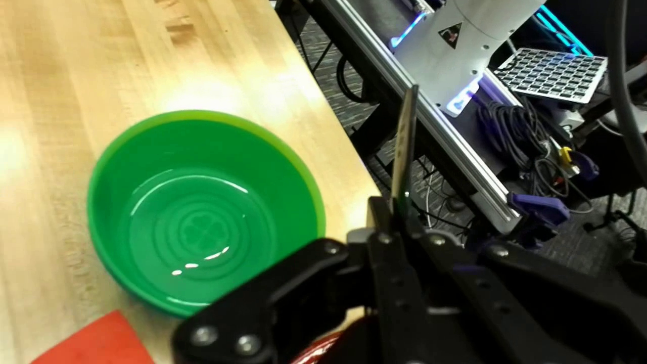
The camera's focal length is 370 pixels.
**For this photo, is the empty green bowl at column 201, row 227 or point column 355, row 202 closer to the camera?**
empty green bowl at column 201, row 227

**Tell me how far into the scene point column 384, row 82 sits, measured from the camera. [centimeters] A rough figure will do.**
63

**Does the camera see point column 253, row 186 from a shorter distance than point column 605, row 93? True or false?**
True.

